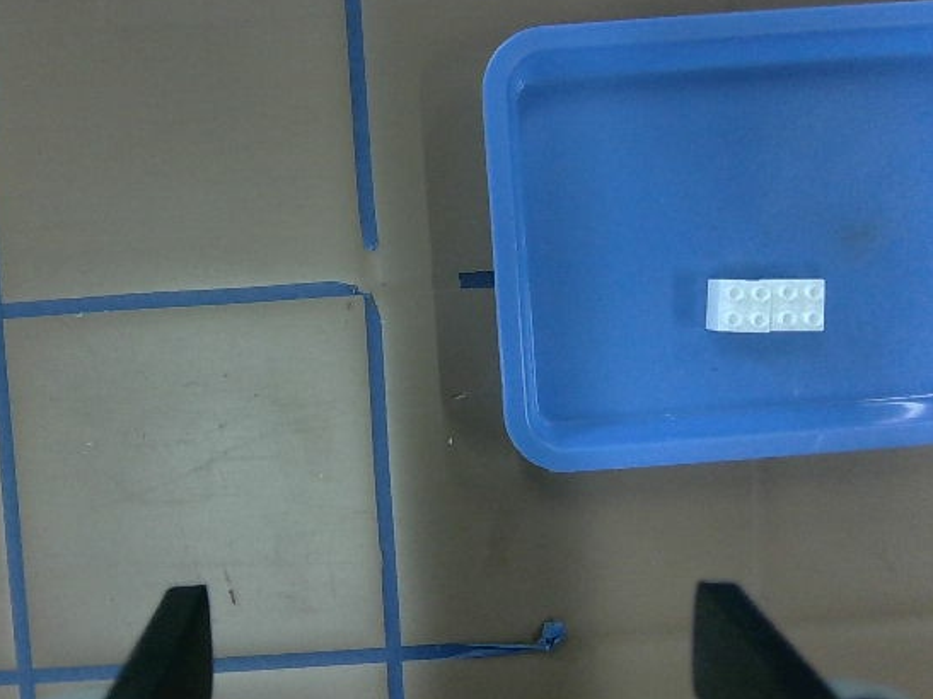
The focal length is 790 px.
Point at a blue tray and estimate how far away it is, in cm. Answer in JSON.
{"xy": [672, 152], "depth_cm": 49.6}
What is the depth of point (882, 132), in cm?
49.6
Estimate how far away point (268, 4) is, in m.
0.50
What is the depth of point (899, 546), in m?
0.51
